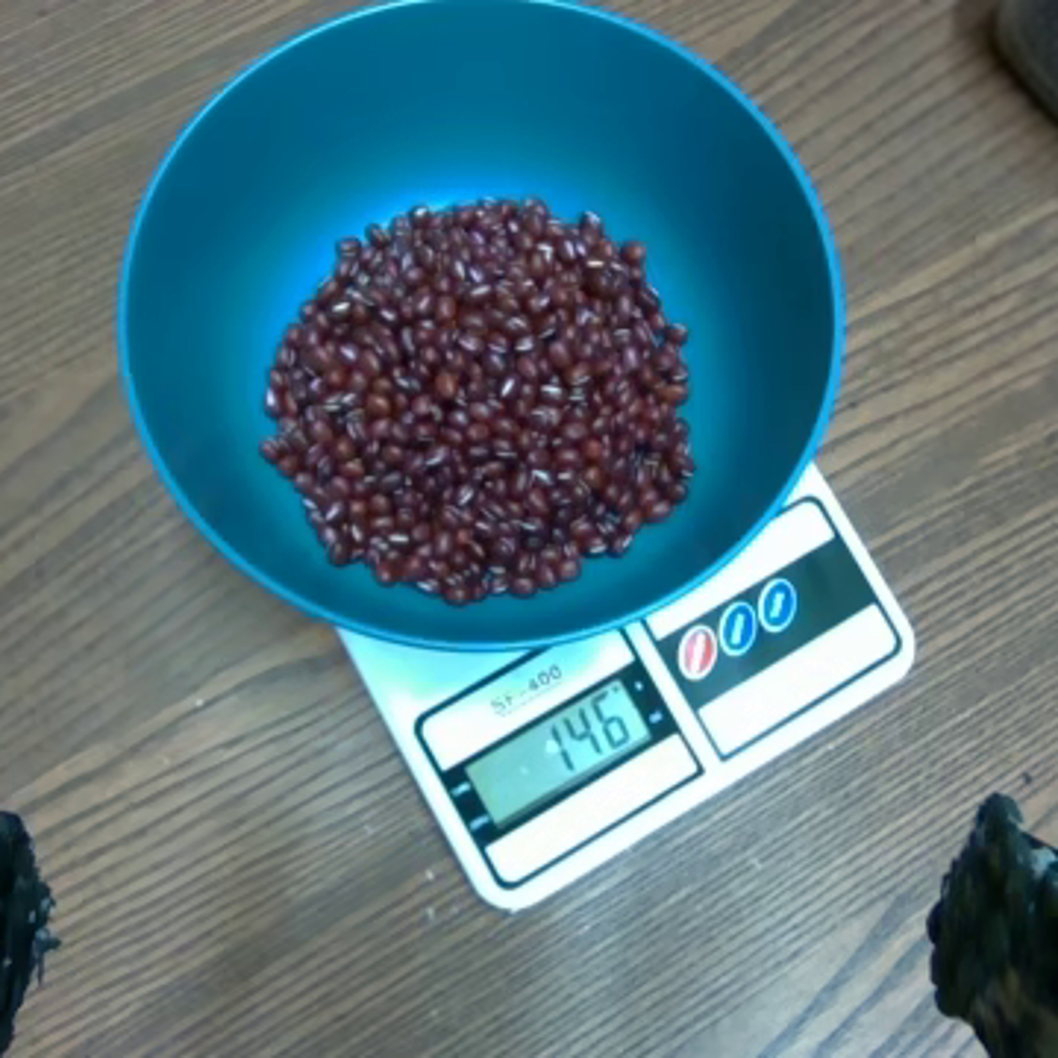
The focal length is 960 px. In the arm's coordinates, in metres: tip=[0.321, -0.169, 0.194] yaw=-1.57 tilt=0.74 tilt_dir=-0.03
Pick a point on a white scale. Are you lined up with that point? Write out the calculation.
White scale: pixel (574, 739)
Going straight down, the gripper lands at: (484, 833)
Offset right in the image ≈ 0.025 m
Offset up in the image ≈ 0.027 m
Image right, in the arm's axes = (cos(yaw), sin(yaw)) = (cos(-1.57), sin(-1.57)) = (0.001, -1.000)
Image up, in the arm's axes = (-sin(yaw), cos(yaw)) = (1.000, 0.001)
Move = offset right · image right + offset up · image up = 0.025 · (0.001, -1.000) + 0.027 · (1.000, 0.001) = (0.027, -0.025) m
New position = tip + move = (0.321, -0.169) + (0.027, -0.025) = (0.348, -0.194) m
Length of the move = √(0.027² + (-0.025)²) = 0.037 m
Lined up (within 0.02 m)? 0.037 ≥ 0.02, so no
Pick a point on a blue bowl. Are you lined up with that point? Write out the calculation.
Blue bowl: pixel (456, 101)
Going straight down, the gripper lands at: (484, 833)
Offset right in the image ≈ -0.012 m
Offset up in the image ≈ 0.198 m
Image right, in the arm's axes = (cos(yaw), sin(yaw)) = (cos(-1.57), sin(-1.57)) = (0.001, -1.000)
Image up, in the arm's axes = (-sin(yaw), cos(yaw)) = (1.000, 0.001)
Move = offset right · image right + offset up · image up = -0.012 · (0.001, -1.000) + 0.198 · (1.000, 0.001) = (0.198, 0.012) m
New position = tip + move = (0.321, -0.169) + (0.198, 0.012) = (0.519, -0.157) m
Length of the move = √(0.198² + 0.012²) = 0.198 m
Lined up (within 0.02 m)? 0.198 ≥ 0.02, so no
